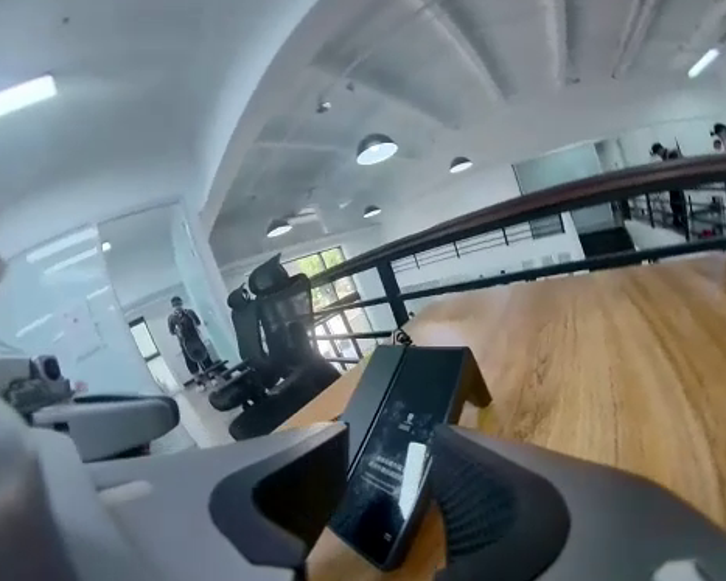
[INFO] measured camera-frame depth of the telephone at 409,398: 0.20 metres.
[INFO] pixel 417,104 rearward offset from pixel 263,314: 2.32 metres.
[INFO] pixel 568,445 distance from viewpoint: 0.14 metres.
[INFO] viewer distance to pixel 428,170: 5.64 metres.
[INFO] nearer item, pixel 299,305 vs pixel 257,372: Pixel 299,305.
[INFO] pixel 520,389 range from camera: 0.24 metres.
